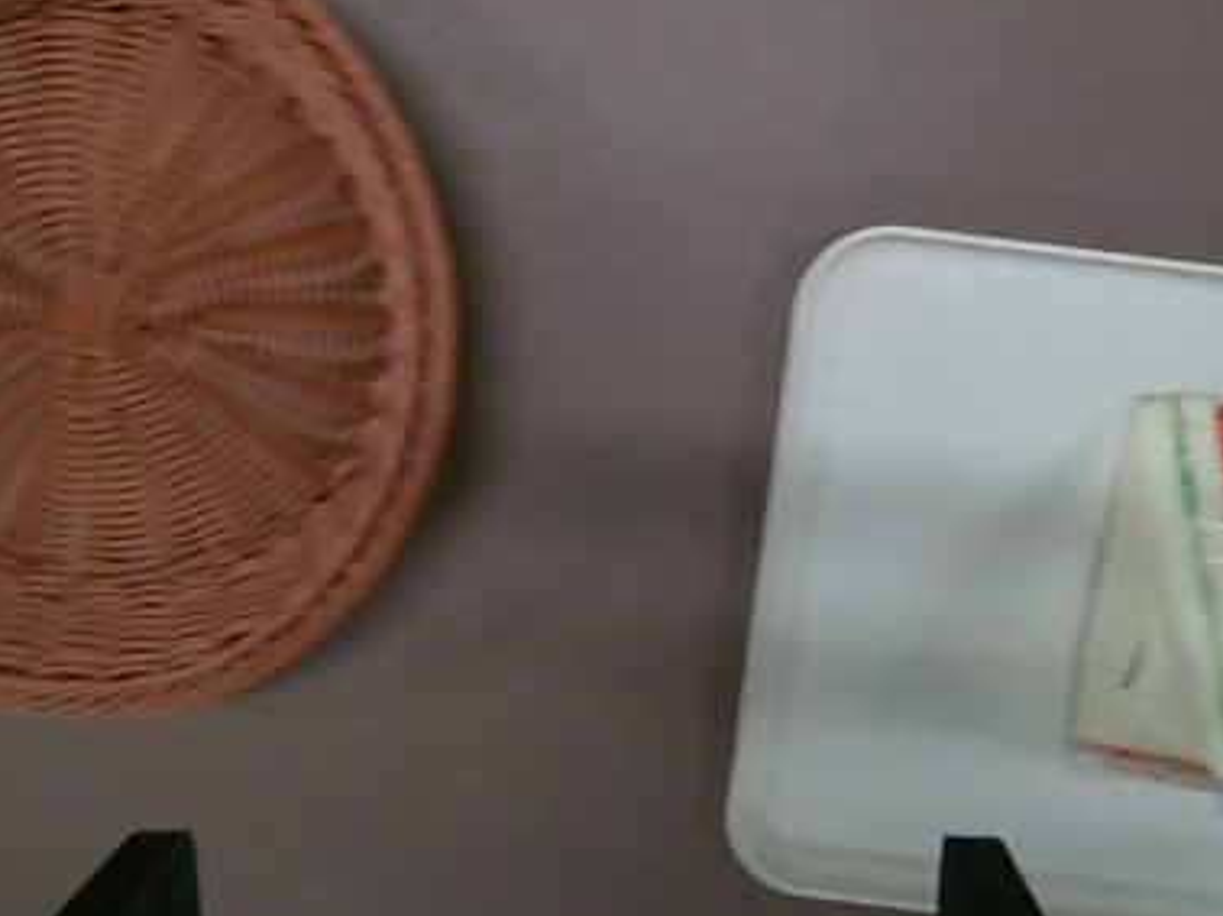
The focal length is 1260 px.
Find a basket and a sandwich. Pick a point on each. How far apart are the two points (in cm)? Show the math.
Basket: pixel (53, 289), depth ≈ 47.2 cm
Sandwich: pixel (1198, 600), depth ≈ 46.8 cm
Difference across the image ≈ 44.6 cm
Depth difference = 47.2 - 46.8 = 0.4 cm
Total distance = √(difference across the image² + depth difference²) = √(44.6² + 0.4²) = 44.6 cm
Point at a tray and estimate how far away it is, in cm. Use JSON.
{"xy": [923, 626], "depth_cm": 48.6}
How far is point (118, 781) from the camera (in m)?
0.521
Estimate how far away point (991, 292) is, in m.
0.462
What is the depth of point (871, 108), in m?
0.454
